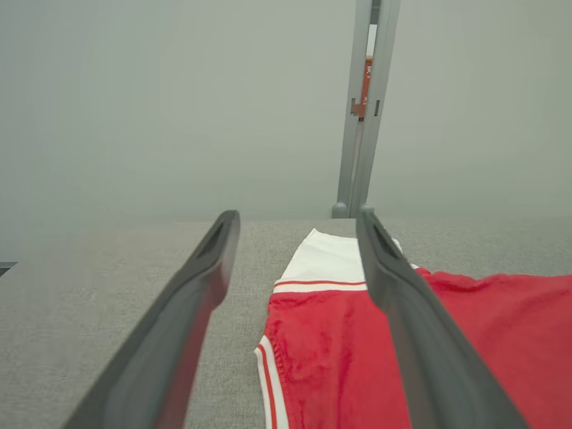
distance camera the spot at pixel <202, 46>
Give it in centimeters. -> 56.6
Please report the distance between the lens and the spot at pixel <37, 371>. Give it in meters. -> 0.234
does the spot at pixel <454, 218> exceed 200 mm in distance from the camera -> yep
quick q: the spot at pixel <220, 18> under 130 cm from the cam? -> yep
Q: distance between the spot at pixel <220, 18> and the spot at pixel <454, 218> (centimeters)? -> 55.8
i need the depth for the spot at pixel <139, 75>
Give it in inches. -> 23.1
